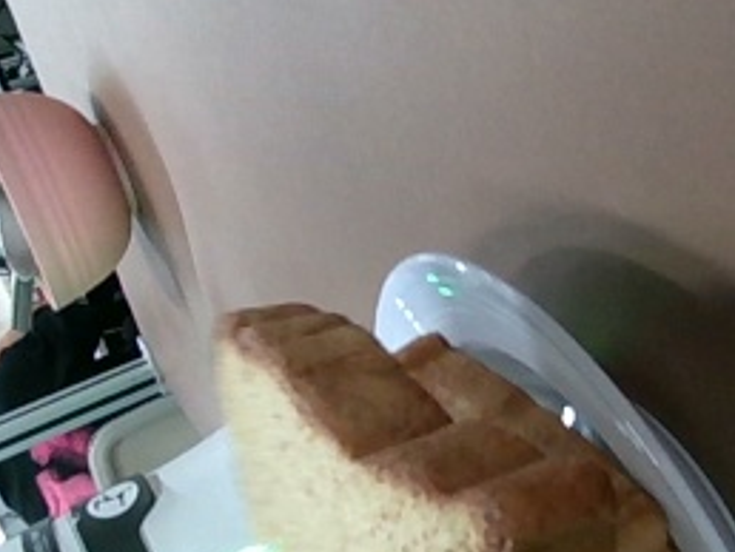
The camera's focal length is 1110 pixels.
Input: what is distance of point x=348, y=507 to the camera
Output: 19.5 cm
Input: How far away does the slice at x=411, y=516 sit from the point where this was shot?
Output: 17.1 cm
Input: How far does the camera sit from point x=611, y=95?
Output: 25.3 cm
